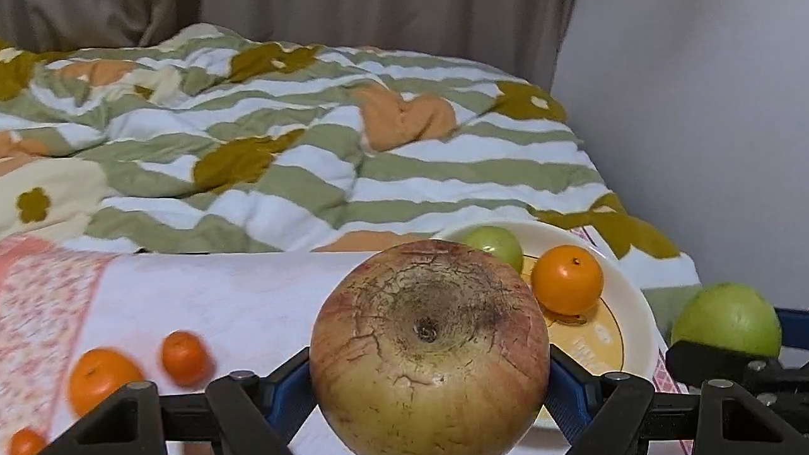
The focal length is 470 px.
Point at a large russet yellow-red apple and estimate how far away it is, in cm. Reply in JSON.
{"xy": [430, 364], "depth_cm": 10.8}
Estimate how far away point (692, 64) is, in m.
0.80
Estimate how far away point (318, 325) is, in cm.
12.5
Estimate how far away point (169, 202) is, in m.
0.66
